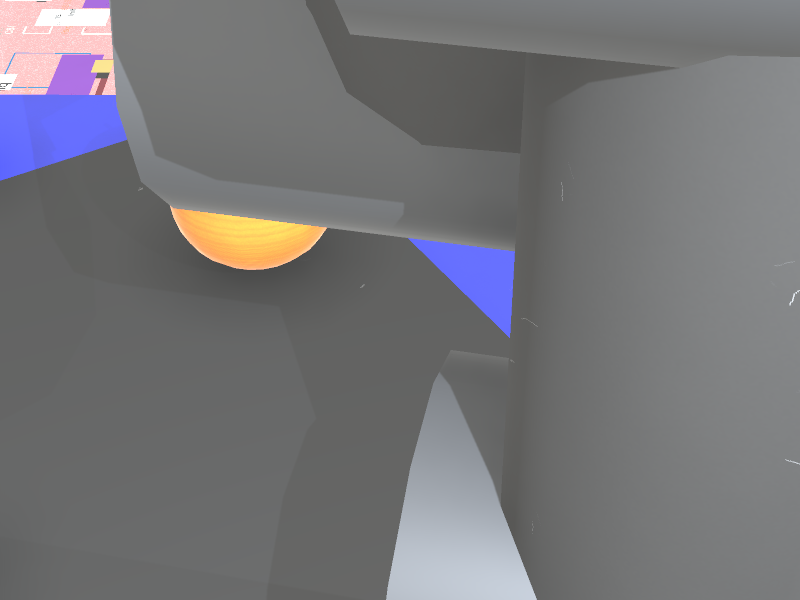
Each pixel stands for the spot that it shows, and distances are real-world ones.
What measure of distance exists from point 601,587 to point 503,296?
400mm

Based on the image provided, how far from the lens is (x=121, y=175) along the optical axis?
699 mm

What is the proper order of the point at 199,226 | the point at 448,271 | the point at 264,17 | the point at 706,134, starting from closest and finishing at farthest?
the point at 706,134 → the point at 264,17 → the point at 199,226 → the point at 448,271

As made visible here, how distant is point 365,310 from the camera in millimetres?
615

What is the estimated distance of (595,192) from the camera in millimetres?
174

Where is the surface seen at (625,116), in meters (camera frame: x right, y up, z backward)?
(0.028, 0.023, -0.163)

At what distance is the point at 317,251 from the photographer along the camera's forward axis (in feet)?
2.128

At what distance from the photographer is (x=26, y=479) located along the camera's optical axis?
21.10 inches

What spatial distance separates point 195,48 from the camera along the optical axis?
0.268 metres

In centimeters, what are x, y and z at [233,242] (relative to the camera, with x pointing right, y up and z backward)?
(-7.7, 2.6, -59.8)

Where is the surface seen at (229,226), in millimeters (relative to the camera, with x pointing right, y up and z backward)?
(-78, 34, -593)

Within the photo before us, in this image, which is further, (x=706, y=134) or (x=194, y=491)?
(x=194, y=491)

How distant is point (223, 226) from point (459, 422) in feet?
1.120

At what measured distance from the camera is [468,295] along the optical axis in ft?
2.052

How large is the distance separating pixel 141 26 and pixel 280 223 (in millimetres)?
327

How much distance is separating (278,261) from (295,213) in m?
0.312

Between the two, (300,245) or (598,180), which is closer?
(598,180)

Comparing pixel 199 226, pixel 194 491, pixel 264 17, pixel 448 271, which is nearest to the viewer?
pixel 264 17

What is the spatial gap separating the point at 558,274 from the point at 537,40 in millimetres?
50

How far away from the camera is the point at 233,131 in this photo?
0.910 ft

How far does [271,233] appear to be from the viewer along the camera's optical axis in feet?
1.958

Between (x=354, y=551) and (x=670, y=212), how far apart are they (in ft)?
1.187

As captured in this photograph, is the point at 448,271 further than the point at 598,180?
Yes
